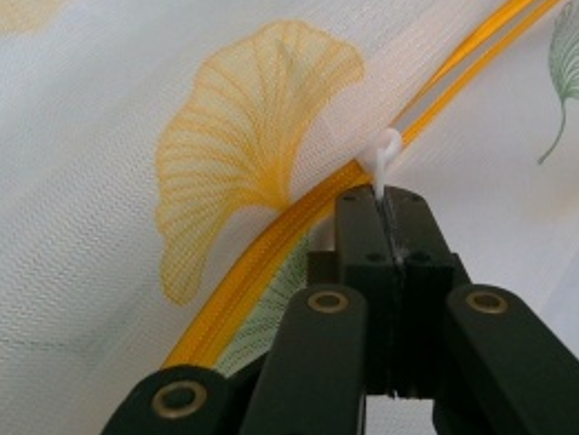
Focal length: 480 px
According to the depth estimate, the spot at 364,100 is 123 mm from the camera.
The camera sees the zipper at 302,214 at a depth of 119 mm.
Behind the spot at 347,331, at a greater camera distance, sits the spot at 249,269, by 43 mm.
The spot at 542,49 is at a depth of 172 mm.
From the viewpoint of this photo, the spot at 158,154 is 98 mm away.
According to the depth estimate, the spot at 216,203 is 103 mm from the camera.
